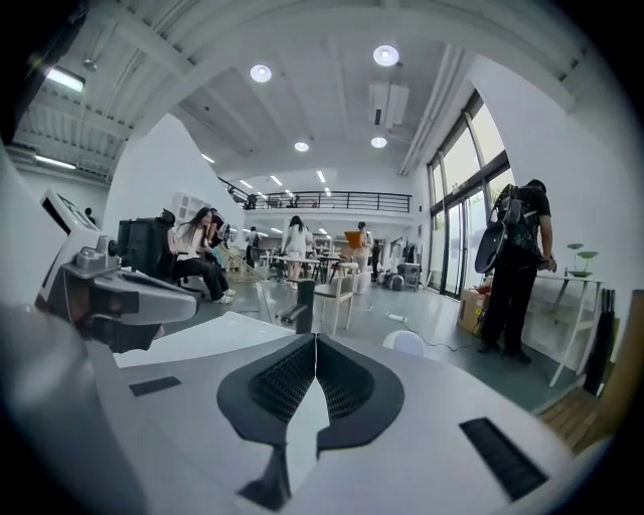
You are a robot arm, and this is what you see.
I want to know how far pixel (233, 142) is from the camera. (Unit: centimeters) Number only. 513.2
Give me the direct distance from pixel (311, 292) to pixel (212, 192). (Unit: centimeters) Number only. 482.8
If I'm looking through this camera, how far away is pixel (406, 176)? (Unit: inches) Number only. 215.6
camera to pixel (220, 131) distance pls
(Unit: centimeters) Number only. 437.2
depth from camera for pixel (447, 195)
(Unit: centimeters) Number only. 323.8
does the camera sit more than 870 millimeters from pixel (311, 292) no
